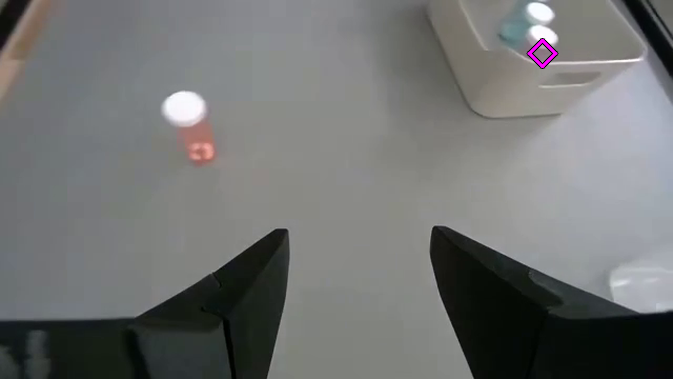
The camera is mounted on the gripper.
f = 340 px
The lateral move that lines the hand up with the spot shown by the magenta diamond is 19 centimeters to the right.
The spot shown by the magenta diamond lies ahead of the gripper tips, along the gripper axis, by 25 centimeters.
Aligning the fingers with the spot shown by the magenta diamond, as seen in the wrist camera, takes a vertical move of 6 centimeters up.
